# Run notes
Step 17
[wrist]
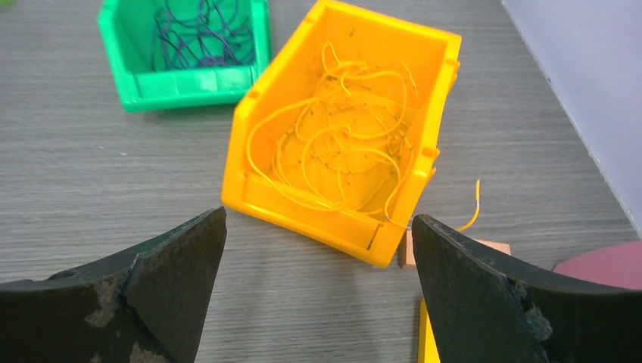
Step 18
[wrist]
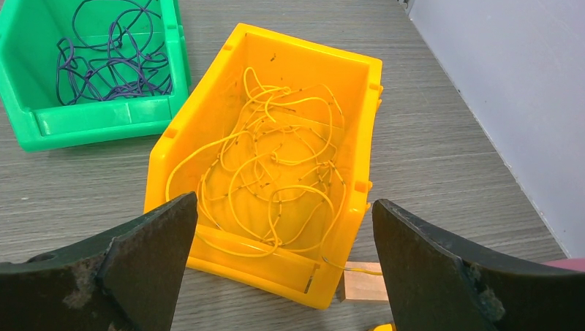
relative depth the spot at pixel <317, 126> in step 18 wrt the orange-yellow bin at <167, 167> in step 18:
12.2 cm
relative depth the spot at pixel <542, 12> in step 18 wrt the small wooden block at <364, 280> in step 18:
10.2 cm
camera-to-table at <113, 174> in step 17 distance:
26.0 cm
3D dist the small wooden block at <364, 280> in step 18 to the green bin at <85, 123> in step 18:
22.8 cm
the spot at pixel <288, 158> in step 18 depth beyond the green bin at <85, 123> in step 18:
4.9 cm
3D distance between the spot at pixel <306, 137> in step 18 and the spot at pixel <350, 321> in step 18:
15.6 cm
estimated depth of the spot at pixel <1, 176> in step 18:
23.5 cm
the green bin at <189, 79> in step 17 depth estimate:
26.0 cm
